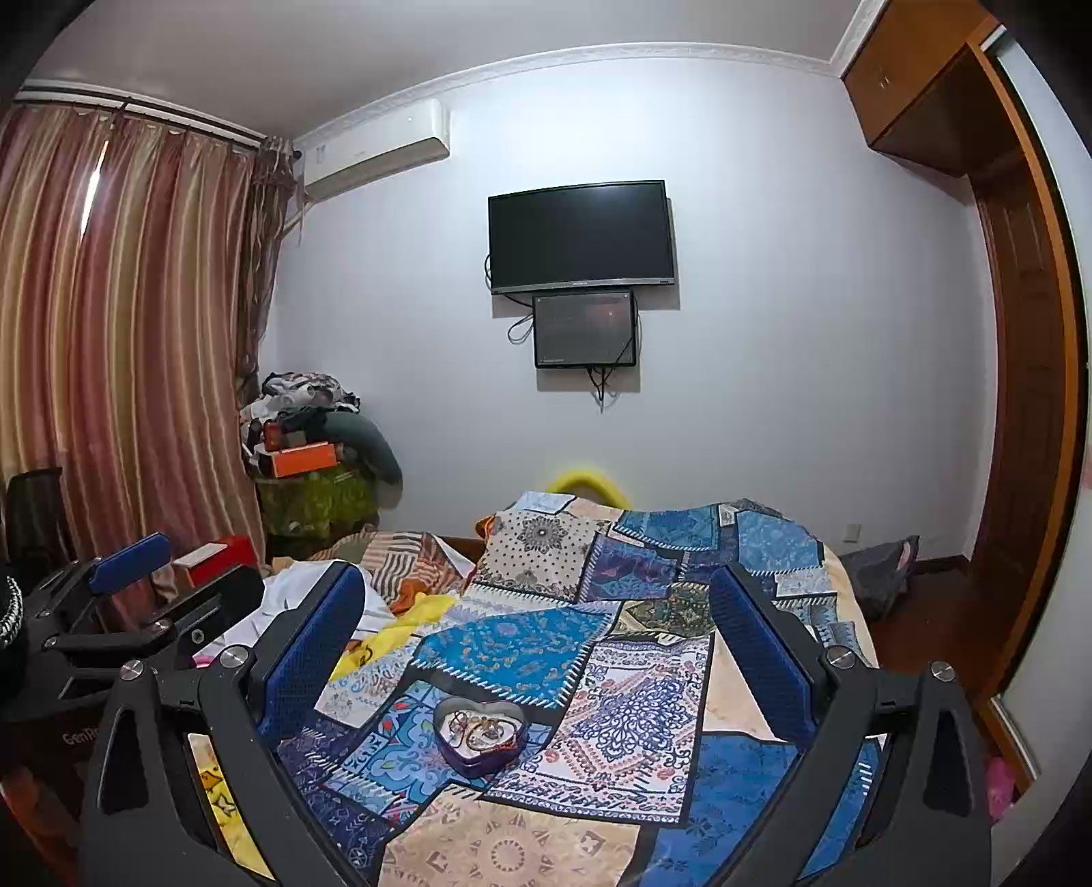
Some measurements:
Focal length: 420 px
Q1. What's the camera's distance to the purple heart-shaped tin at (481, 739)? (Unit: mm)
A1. 356 millimetres.

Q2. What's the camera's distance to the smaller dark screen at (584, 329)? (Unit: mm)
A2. 1544 millimetres.

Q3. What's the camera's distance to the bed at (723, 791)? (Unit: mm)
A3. 233 millimetres.

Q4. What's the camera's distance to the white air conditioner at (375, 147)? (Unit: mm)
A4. 1541 millimetres.

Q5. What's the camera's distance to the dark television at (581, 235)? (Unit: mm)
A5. 1479 millimetres.

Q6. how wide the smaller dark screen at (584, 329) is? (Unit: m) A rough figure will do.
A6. 0.40 metres.

